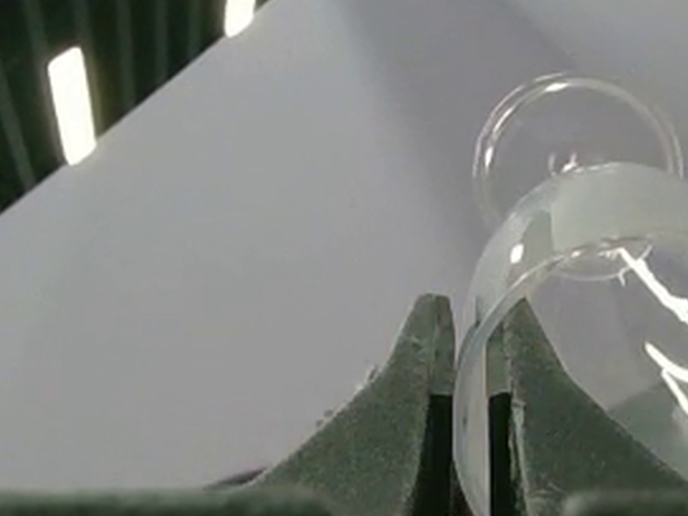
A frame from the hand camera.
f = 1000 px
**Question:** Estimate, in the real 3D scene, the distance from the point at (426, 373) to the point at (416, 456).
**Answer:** 2 cm

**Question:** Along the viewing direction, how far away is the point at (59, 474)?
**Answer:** 90 cm

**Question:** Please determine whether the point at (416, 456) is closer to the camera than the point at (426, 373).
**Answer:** yes

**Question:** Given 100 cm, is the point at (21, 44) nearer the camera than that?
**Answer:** no

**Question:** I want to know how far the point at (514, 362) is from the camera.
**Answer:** 11 cm

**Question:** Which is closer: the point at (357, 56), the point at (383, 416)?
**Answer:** the point at (383, 416)

